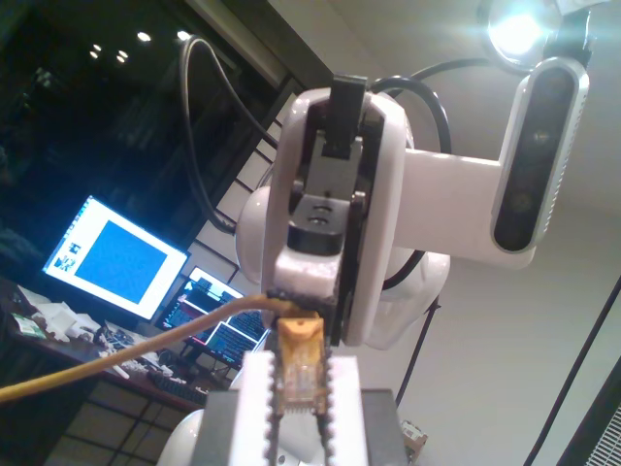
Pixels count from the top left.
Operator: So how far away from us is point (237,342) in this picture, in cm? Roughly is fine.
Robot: It's about 263 centimeters away.
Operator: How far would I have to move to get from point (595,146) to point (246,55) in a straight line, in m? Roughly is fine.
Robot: About 1.65 meters.
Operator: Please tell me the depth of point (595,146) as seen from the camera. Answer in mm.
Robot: 2567 millimeters, roughly.
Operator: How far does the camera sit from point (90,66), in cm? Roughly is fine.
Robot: Approximately 274 centimeters.
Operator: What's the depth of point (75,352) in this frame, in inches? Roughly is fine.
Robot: Close to 66 inches.
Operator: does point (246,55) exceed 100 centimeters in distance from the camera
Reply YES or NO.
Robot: YES
